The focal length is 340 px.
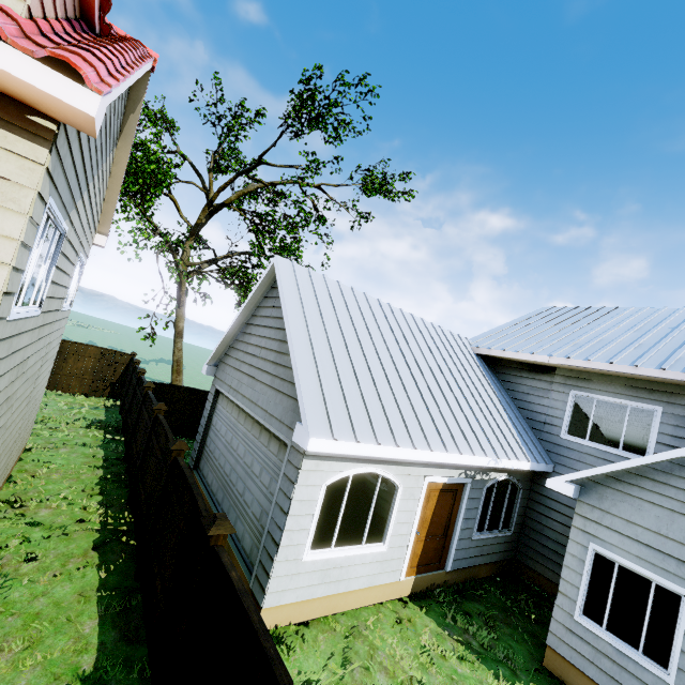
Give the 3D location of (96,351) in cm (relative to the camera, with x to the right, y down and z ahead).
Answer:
(-1177, 44, 1641)

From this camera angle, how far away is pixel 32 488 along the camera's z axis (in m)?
7.78

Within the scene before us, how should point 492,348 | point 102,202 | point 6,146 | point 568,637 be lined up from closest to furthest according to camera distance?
point 6,146 → point 568,637 → point 102,202 → point 492,348

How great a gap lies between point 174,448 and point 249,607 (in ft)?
12.1

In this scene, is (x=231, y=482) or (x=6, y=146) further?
(x=231, y=482)

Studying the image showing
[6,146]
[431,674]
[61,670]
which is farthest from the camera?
[431,674]

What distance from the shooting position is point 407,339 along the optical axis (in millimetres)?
9305

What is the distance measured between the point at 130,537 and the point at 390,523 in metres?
5.31

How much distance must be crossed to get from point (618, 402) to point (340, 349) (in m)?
7.64

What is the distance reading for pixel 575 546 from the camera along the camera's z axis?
652cm

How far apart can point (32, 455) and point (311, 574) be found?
859 centimetres

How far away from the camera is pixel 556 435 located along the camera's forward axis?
992cm

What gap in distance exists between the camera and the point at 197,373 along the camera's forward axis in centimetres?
3691

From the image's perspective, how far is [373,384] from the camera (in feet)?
22.9

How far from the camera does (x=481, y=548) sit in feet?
29.3

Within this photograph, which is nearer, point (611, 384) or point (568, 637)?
point (568, 637)

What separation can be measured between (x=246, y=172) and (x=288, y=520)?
53.5 ft

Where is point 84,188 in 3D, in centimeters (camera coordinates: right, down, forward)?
(-425, -252, 563)

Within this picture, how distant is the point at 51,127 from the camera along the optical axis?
325 centimetres

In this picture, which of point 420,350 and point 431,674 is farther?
point 420,350

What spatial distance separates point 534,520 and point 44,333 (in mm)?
12664

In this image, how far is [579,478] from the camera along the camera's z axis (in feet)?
21.7

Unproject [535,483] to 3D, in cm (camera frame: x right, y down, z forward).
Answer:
(565, 412, 1002)
